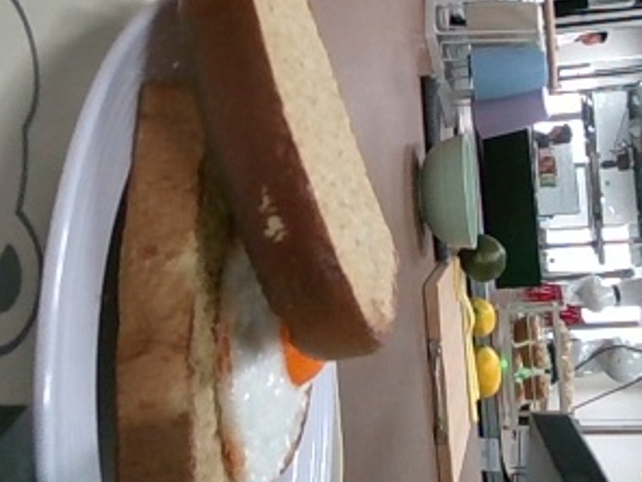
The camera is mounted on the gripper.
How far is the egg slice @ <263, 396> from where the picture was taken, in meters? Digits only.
0.235

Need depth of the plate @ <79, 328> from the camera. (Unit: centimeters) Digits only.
17.0

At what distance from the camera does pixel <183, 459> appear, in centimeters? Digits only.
19.1

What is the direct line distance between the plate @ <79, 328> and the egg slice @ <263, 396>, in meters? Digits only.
0.076

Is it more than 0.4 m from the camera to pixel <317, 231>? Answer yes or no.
no

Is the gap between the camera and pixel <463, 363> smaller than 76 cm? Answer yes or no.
no

